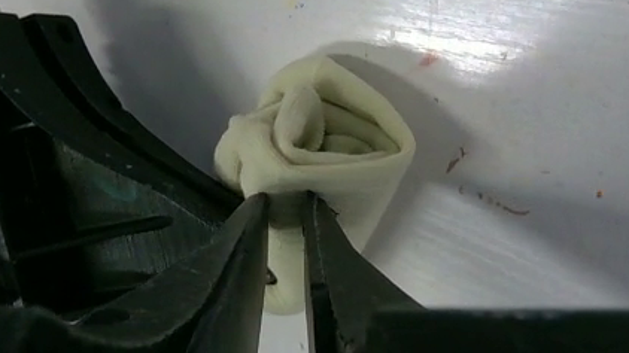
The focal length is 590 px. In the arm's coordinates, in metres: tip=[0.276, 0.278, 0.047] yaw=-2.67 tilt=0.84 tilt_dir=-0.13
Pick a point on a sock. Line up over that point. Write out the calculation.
Sock: pixel (331, 134)
Where the gripper would land: (293, 206)
Offset right in the image ≈ -0.004 m
Offset up in the image ≈ 0.012 m
Image right, in the arm's axes = (cos(yaw), sin(yaw)) = (cos(-2.67), sin(-2.67)) = (-0.891, -0.454)
Image up, in the arm's axes = (-sin(yaw), cos(yaw)) = (0.454, -0.891)
Move = offset right * image right + offset up * image up = -0.004 * (-0.891, -0.454) + 0.012 * (0.454, -0.891) = (0.009, -0.009) m
Goal = tip + move = (0.276, 0.278) + (0.009, -0.009) = (0.285, 0.269) m
Length of the move = sqrt(0.009^2 + (-0.009)^2) = 0.013 m
Lined up before moving (within 0.02 m)? 0.013 < 0.02, so yes
